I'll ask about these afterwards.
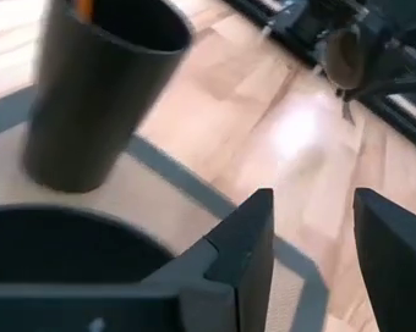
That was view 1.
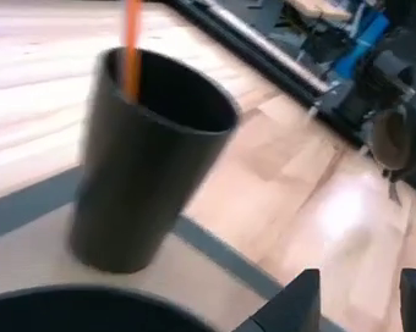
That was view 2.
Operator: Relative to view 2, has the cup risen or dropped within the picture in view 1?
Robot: risen
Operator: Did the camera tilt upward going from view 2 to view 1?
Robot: no
